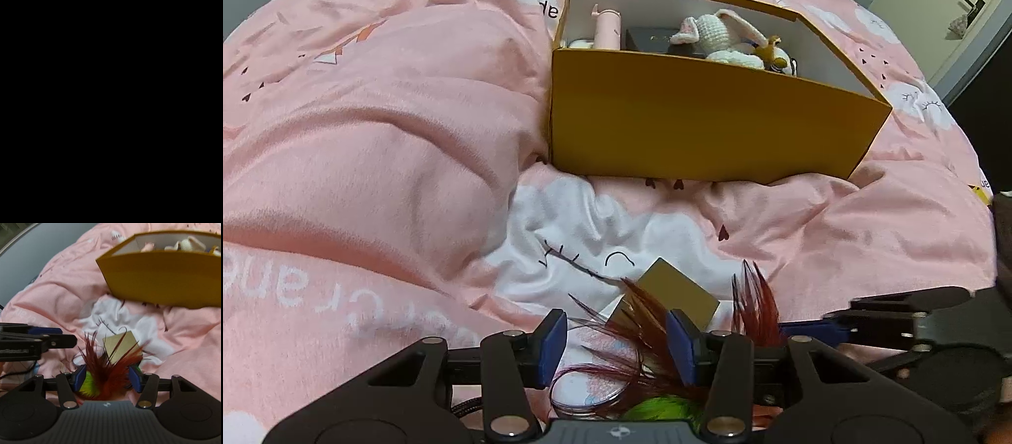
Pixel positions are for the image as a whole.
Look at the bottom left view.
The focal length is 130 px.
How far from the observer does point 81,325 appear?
0.991 ft

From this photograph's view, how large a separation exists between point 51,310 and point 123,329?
16.8 centimetres

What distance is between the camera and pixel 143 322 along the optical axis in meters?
0.26

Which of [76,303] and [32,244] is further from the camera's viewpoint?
[32,244]

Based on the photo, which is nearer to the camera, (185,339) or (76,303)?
(185,339)

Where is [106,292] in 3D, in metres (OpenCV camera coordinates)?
(-0.010, -0.102, 0.305)

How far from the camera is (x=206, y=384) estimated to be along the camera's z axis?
95 mm

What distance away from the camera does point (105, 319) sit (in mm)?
292

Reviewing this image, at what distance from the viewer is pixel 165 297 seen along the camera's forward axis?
0.725 ft

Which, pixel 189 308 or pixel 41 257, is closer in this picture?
pixel 189 308

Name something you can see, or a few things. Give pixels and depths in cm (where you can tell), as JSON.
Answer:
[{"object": "gold card", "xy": [122, 345], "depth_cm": 22.5}, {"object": "orange cardboard box", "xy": [169, 279], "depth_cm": 18.4}, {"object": "dark cable", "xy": [16, 373]}, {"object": "feather toy", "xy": [108, 367]}]

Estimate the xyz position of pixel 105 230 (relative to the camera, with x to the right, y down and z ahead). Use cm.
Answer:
(-1.9, -43.1, 40.7)

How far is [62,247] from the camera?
1.23 metres

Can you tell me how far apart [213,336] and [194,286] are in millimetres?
85

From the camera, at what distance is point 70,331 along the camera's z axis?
292mm

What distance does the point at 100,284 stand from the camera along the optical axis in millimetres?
289

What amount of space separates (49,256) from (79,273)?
4.257 feet

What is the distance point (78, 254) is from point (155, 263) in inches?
17.56
